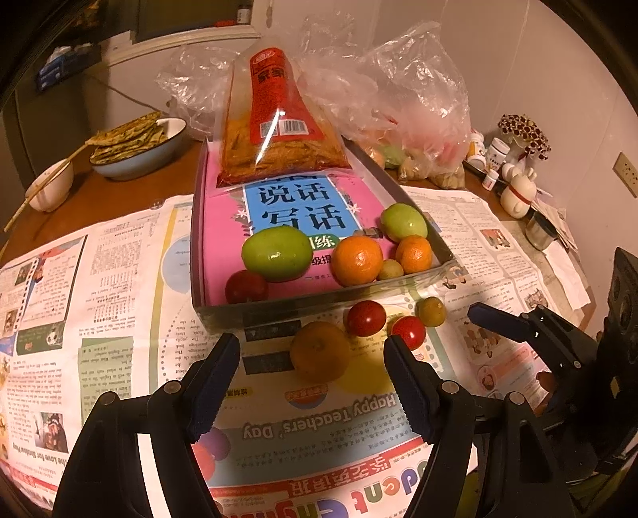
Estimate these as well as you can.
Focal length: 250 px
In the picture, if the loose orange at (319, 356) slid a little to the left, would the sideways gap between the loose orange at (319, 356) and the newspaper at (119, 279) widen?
no
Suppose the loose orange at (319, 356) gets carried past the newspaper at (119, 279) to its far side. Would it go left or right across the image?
left
